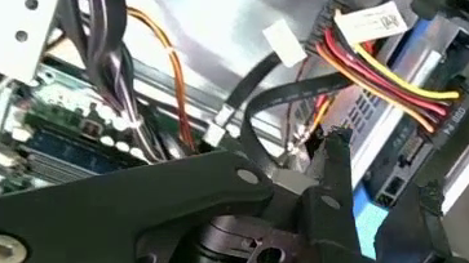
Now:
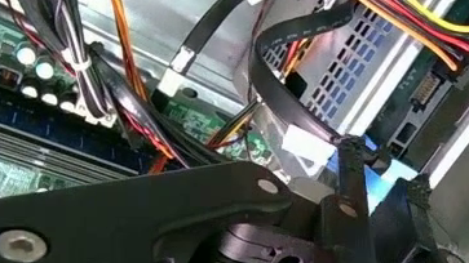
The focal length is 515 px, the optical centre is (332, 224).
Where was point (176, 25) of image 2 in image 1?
[231, 82]
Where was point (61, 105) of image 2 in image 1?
[131, 151]
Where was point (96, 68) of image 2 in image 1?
[151, 124]
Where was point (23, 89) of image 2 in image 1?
[103, 138]
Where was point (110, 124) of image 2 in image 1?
hidden
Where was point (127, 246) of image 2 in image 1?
on the gripper
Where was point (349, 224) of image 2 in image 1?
moved
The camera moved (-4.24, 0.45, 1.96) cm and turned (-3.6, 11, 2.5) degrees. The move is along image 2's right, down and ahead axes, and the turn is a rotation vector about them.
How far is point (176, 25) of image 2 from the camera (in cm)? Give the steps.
In image 1: (231, 82)
Lens distortion: small
Corrected for the turn = (231, 82) rotated by (3.6, -11, -2.5) degrees = (112, 44)
Disparity in x = 112 - 176 = -64 px
Pixels from centre = 112 - 332 = -220 px
Depth = (focal length · move right - pixels from centre · move ahead) / disparity = (515 · (-4.24) - (-220) · 1.96) / (-64) = (-2183.6 - (-431.2)) / (-64) = -1752.4 / (-64) = 27.4 cm
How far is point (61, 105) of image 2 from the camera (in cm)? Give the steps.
In image 1: (131, 151)
Lens distortion: small
Corrected for the turn = (131, 151) rotated by (3.6, -11, -2.5) degrees = (-1, 120)
Disparity in x = -1 - 61 = -62 px
Pixels from centre = -1 - 332 = -333 px
Depth = (focal length · move right - pixels from centre · move ahead) / disparity = (515 · (-4.24) - (-333) · 1.96) / (-62) = (-2183.6 - (-652.68)) / (-62) = -1530.92 / (-62) = 24.7 cm
